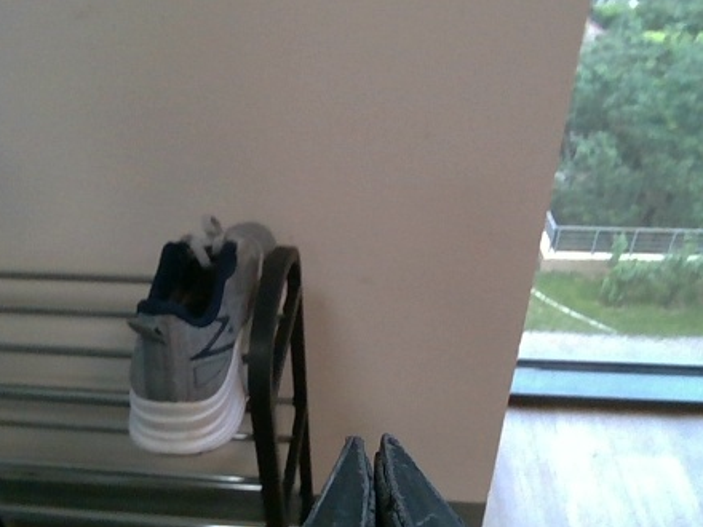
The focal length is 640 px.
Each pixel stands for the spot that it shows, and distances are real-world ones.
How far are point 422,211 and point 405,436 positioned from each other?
0.32 m

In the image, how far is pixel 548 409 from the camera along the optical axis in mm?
1196

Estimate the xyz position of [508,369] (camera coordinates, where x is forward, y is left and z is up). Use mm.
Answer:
(723, -178, -121)

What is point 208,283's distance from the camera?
47.3cm

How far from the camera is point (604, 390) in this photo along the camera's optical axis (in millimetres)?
1215

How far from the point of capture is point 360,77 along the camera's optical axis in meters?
0.56

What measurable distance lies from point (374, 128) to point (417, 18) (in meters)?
0.10

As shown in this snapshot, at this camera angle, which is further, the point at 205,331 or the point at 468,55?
the point at 468,55

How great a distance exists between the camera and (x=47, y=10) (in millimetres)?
534

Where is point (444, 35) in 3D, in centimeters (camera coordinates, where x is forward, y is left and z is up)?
(53.6, -7.6, 18.5)

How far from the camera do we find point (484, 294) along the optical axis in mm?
667

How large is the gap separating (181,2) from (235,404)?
12.97 inches

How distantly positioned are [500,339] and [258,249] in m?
0.31

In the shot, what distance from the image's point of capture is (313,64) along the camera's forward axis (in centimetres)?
55.2

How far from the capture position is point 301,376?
67.2 cm

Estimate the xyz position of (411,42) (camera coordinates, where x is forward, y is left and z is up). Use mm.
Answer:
(539, -49, 181)

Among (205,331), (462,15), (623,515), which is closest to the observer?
(205,331)

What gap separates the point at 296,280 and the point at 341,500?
51.8 cm

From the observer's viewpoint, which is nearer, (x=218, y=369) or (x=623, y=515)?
(x=218, y=369)

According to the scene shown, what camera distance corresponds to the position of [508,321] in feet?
2.24

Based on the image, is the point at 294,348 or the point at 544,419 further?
the point at 544,419

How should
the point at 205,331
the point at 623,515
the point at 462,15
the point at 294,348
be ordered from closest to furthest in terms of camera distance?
the point at 205,331 → the point at 462,15 → the point at 294,348 → the point at 623,515

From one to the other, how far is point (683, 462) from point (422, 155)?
2.755 feet
